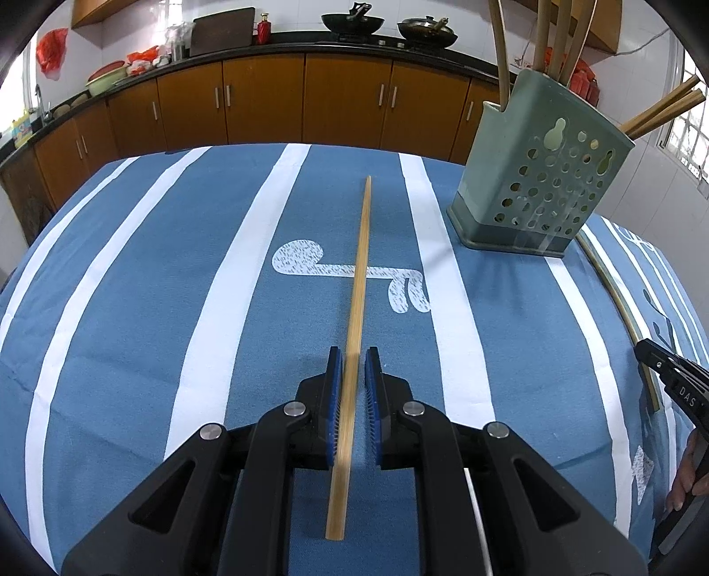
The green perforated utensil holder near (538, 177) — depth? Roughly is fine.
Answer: About 15 centimeters.
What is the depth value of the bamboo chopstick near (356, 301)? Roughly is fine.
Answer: It's 15 centimeters away.
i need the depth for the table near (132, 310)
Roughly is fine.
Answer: The camera is 13 centimeters from the table near (132, 310).
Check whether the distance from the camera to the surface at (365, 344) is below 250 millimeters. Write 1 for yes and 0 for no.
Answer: 1
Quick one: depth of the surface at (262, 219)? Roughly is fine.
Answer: Around 19 centimeters.
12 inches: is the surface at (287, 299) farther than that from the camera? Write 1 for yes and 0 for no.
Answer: 0
